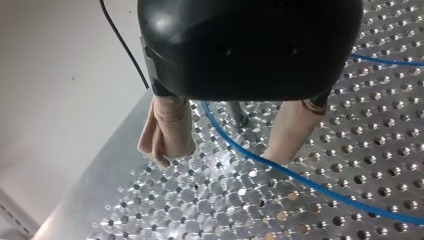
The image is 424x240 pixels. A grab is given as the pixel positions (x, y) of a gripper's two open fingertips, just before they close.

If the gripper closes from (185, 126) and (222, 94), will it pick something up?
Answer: No

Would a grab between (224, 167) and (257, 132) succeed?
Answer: Yes

